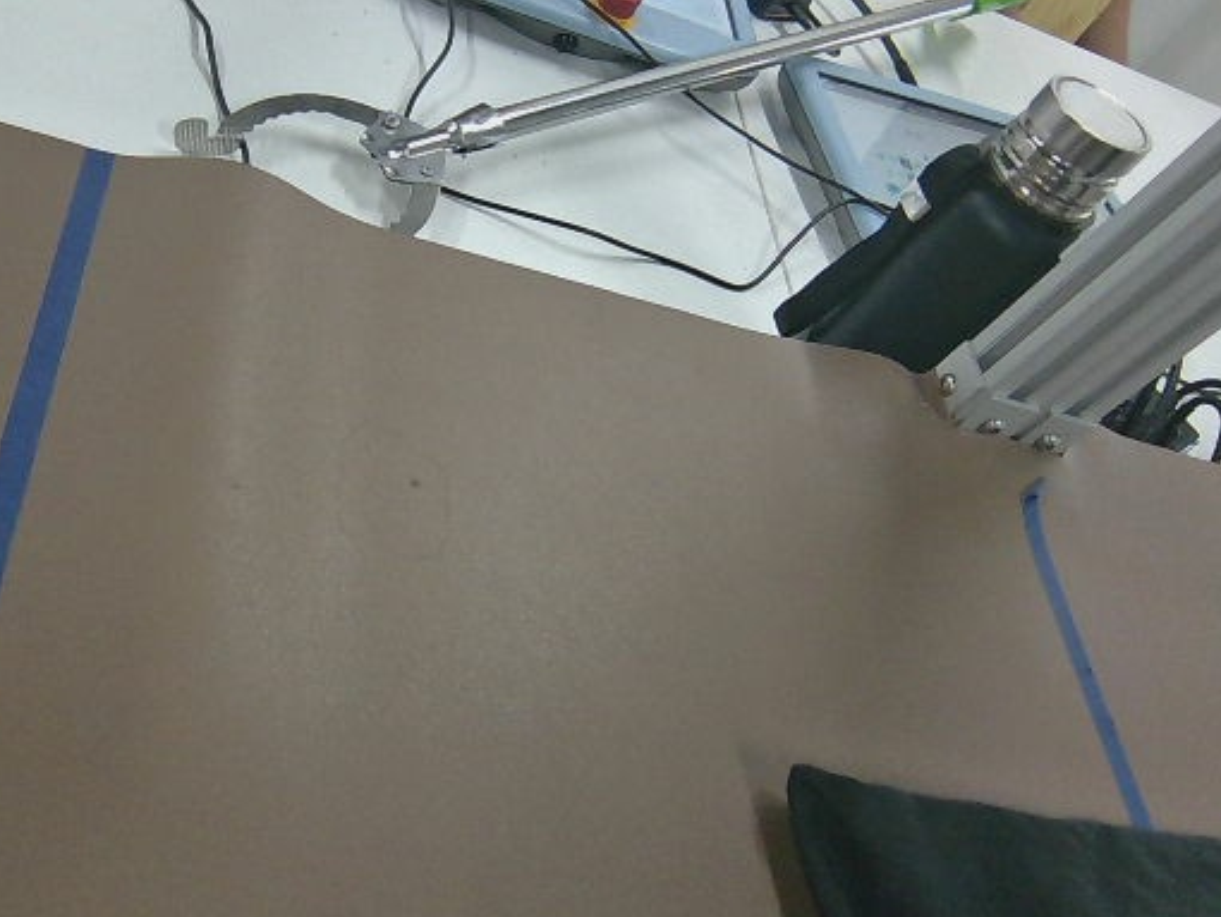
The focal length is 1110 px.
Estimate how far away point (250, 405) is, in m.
0.358
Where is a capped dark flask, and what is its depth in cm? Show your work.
Position in the image: (951, 252)
Opposite edges: (917, 182), (1023, 293)
Size in the image = √((1023 - 917)² + (293 - 182)²) = 153 px
True size ≈ 6.5 cm
Distance = focal length · true size / size in the image = 1110 · 6.5 / 153 = 47.2 cm
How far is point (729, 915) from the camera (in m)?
0.318
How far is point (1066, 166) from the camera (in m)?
0.447
